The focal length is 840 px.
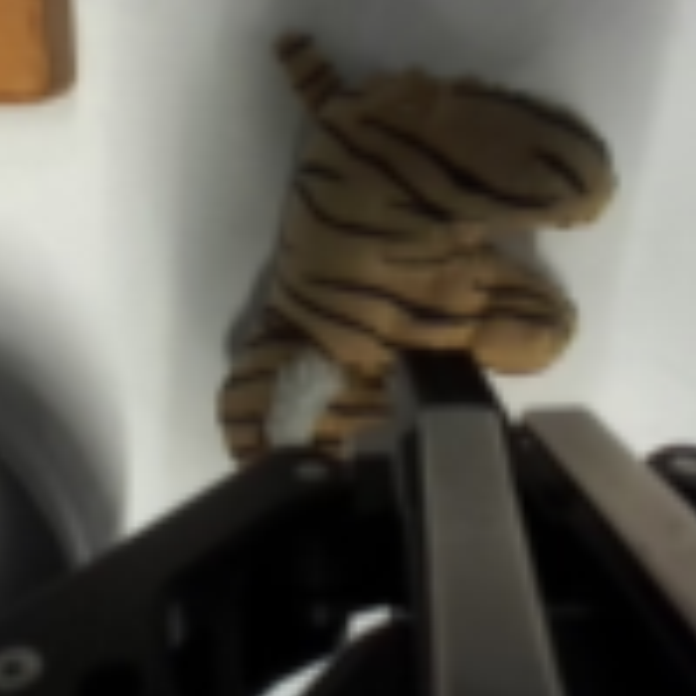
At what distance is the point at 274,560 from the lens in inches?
4.19

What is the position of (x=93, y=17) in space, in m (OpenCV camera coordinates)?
(-0.075, -0.098, 0.237)

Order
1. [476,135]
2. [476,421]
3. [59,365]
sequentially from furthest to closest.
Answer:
[59,365]
[476,135]
[476,421]

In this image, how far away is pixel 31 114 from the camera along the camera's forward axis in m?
0.24

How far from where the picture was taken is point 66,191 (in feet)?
0.83

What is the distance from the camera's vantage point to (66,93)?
0.799ft

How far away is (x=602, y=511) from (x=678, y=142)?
203 mm

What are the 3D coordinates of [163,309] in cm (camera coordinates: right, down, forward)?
(-6.0, -1.3, 27.0)

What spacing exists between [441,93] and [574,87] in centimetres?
8.0

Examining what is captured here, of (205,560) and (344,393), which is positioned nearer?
(205,560)

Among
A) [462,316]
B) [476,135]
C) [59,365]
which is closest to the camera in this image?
[476,135]

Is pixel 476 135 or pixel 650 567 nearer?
pixel 650 567

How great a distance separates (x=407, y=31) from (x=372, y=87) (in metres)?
0.04

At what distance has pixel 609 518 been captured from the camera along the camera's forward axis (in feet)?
0.32

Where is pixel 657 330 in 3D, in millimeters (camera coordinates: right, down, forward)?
(102, -6, 289)

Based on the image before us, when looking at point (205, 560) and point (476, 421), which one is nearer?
point (205, 560)

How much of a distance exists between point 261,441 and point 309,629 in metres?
0.12

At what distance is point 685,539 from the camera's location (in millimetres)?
93

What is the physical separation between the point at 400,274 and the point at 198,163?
0.08 metres

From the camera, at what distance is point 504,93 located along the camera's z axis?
193 mm

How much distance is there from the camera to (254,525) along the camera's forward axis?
102 millimetres

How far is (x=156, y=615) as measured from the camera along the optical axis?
8.7cm

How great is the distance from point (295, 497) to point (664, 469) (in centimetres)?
4.7
